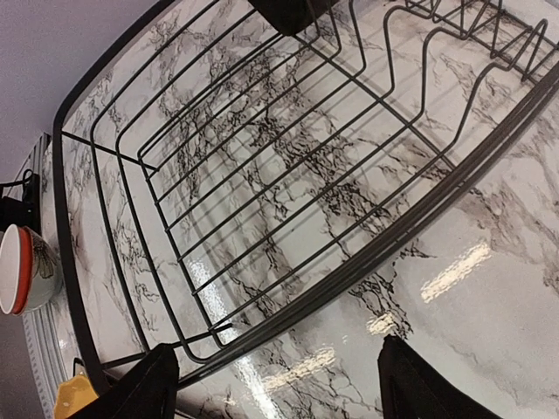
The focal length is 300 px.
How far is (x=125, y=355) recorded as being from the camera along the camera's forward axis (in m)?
0.25

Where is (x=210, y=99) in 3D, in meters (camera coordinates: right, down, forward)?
(-0.064, -0.111, 0.293)

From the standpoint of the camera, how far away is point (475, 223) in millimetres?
162

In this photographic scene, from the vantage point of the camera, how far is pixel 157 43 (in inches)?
15.39

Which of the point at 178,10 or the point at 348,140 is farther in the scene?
the point at 178,10

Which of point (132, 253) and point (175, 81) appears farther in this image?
point (175, 81)

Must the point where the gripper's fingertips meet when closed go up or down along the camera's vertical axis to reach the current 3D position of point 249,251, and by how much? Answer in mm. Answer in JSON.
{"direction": "up", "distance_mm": 20}

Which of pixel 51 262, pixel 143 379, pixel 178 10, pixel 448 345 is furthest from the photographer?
pixel 178 10

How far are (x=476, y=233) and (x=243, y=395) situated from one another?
7.80 inches

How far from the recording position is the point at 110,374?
248mm

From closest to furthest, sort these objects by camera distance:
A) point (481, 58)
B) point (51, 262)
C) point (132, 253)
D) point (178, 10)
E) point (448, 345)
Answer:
1. point (448, 345)
2. point (481, 58)
3. point (132, 253)
4. point (51, 262)
5. point (178, 10)

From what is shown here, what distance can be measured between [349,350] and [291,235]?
0.296 ft

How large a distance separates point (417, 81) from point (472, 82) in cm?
4.5

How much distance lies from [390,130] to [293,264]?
0.391 ft

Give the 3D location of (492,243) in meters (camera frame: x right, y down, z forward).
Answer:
(0.138, 0.023, 0.154)

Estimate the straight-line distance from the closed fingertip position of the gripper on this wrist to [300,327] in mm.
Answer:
104

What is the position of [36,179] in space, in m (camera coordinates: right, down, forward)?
(-0.454, -0.054, 0.454)

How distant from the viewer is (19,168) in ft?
1.84

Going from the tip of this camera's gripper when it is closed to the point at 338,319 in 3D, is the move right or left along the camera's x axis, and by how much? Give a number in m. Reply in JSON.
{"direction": "right", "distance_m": 0.041}

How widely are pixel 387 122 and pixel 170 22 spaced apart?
389mm

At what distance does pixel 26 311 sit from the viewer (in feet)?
0.89

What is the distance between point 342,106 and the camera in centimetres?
22.5

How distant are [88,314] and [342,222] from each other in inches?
11.84

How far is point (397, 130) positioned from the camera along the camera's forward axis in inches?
7.90

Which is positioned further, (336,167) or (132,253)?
(132,253)

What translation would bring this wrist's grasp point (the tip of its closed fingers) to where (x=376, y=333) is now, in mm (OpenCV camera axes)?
(63, 28, 77)

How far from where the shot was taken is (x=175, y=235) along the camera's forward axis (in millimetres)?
262
